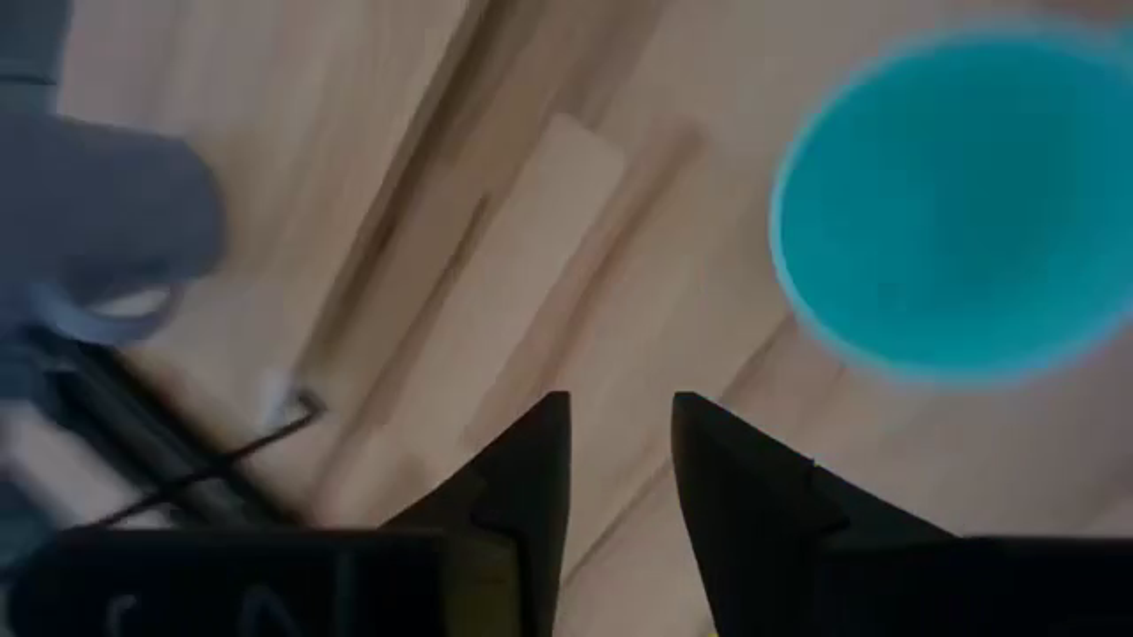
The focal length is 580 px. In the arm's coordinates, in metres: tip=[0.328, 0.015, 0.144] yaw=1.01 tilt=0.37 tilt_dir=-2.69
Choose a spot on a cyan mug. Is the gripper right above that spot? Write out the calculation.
Cyan mug: pixel (953, 195)
Spot straight below the gripper: (704, 313)
Error right in the image ≈ 0.088 m
Error up in the image ≈ 0.049 m
Image right, in the arm's axes = (cos(yaw), sin(yaw)) = (cos(1.01), sin(1.01)) = (0.532, 0.847)
Image up, in the arm's axes = (-sin(yaw), cos(yaw)) = (-0.847, 0.532)
Move = error right × image right + error up × image up = 0.088 × (0.532, 0.847) + 0.049 × (-0.847, 0.532) = (0.005, 0.101) m
New position = tip + move = (0.328, 0.015) + (0.005, 0.101) = (0.333, 0.116) m
Length of the move = √(0.005² + 0.101²) = 0.101 m
Lined up (within 0.02 m)? 0.101 ≥ 0.02, so no
